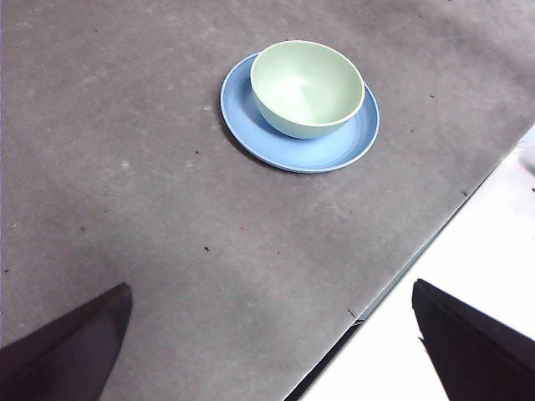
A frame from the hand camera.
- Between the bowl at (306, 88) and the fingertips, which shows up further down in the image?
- the fingertips
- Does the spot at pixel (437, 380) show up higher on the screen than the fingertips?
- no
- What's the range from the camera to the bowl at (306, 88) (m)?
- around 0.51 meters
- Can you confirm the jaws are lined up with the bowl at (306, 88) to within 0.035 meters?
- no
